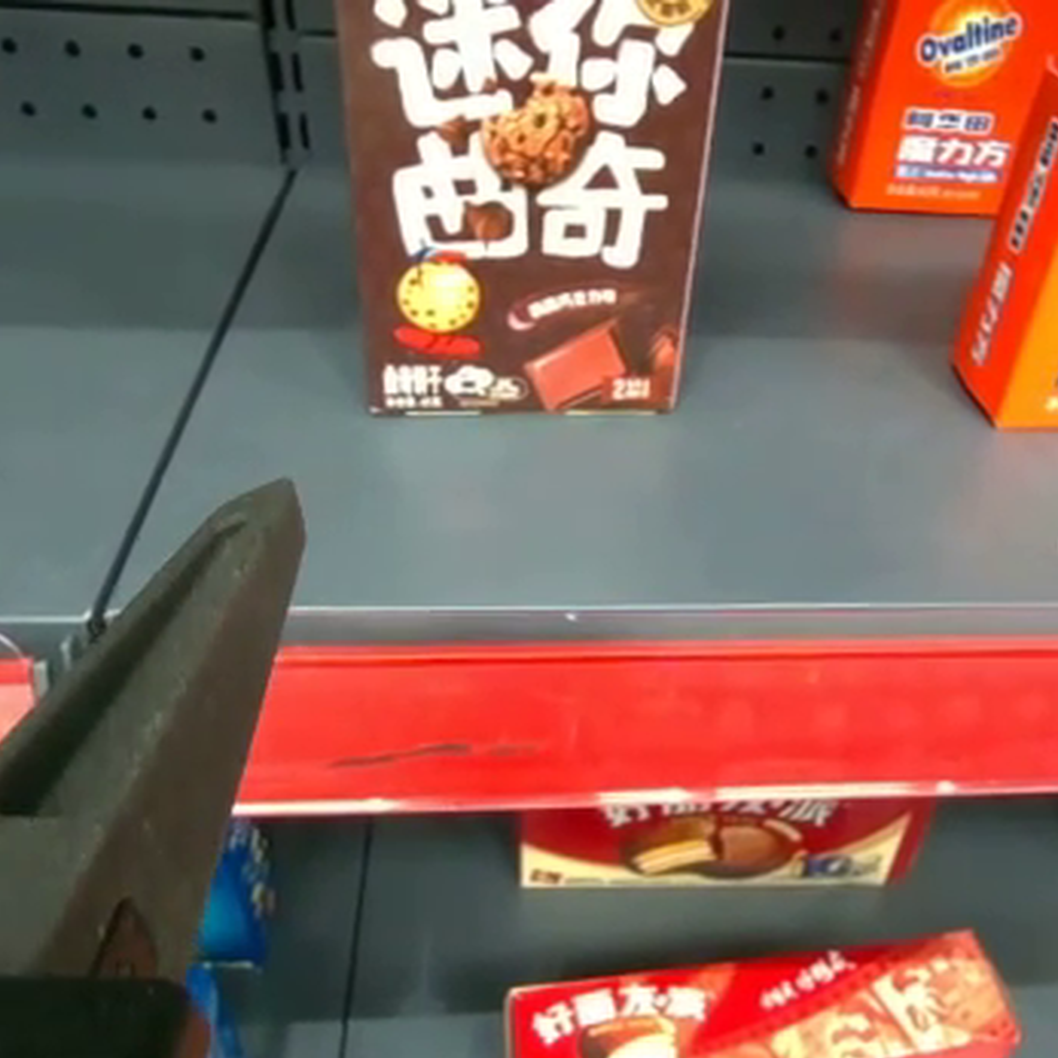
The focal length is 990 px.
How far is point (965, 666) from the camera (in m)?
0.246
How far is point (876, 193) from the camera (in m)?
0.447
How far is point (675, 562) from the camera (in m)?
0.256
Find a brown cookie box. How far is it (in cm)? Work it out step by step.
Pixel: (535, 199)
Endpoints: (355, 207), (699, 207)
Size in pixels = 699 - 355 = 344 px
Real size ≈ 9.4 cm
Distance from the camera = focal length · real size / size in pixels = 990 · 9.4 / 344 = 27.1 cm
